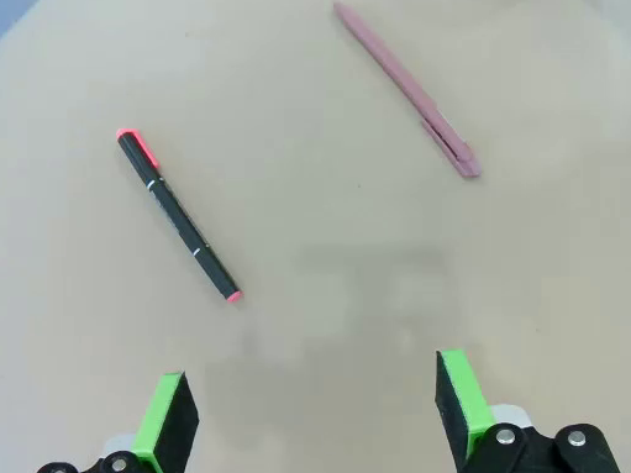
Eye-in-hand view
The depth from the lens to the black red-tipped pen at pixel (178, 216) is 10.1 inches.
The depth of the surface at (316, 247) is 10.0 inches.
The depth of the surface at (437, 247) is 9.6 inches.
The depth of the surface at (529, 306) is 9.2 inches.
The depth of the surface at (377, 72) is 10.3 inches.
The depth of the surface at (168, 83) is 11.1 inches.
